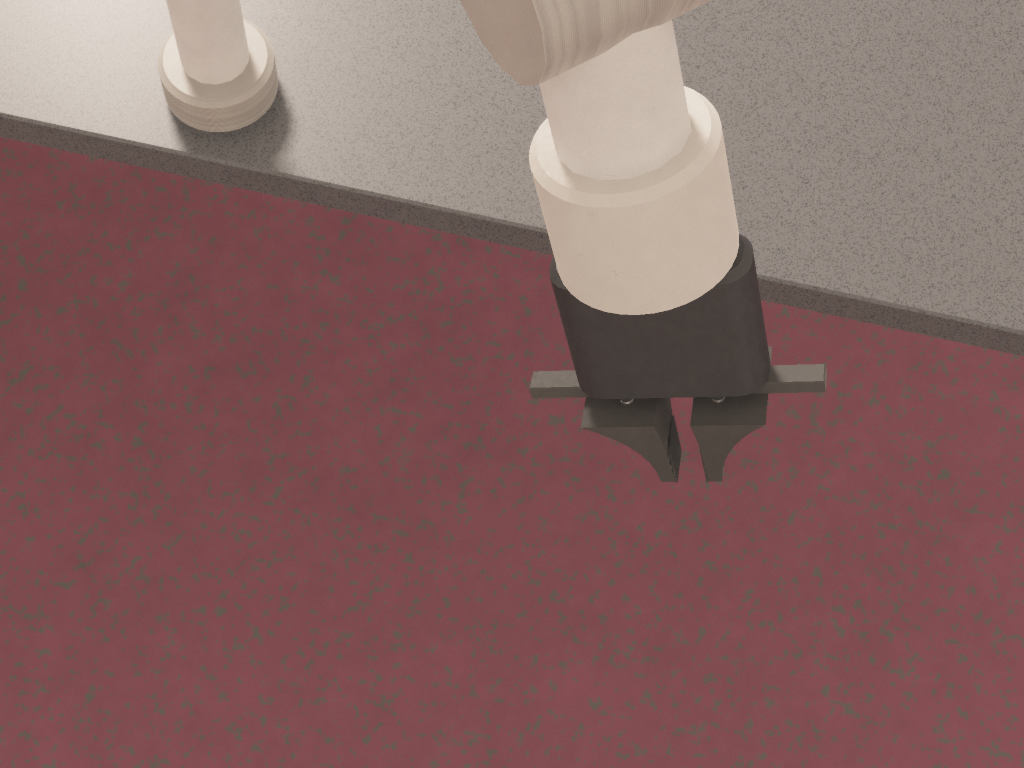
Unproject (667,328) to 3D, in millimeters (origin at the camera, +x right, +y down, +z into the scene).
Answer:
(54, -19, 611)

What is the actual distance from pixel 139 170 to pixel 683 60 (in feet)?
3.48

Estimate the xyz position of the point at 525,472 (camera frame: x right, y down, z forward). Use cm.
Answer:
(1.5, 9.8, 193.0)

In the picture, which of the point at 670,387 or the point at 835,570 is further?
the point at 835,570

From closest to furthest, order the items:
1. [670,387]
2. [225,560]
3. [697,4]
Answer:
[697,4] → [670,387] → [225,560]

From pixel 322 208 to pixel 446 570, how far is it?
0.48m

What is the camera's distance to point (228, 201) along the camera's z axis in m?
2.08

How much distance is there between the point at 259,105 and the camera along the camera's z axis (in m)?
1.15

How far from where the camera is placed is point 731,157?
1.16 meters

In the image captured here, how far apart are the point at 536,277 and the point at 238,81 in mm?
929

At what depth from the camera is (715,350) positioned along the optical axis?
2.019ft

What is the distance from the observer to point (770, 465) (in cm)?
194.1

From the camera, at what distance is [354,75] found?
1185 millimetres

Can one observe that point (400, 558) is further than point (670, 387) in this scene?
Yes

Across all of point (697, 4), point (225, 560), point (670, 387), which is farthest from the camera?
point (225, 560)

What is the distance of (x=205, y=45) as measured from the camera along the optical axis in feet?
3.61

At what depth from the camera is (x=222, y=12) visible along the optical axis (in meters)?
1.08

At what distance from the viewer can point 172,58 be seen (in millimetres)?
1145

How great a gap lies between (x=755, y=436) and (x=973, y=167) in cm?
81.9

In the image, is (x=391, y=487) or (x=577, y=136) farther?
(x=391, y=487)

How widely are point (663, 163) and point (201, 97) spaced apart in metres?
0.64

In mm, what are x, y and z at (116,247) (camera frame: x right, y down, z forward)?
(-463, -160, 2046)
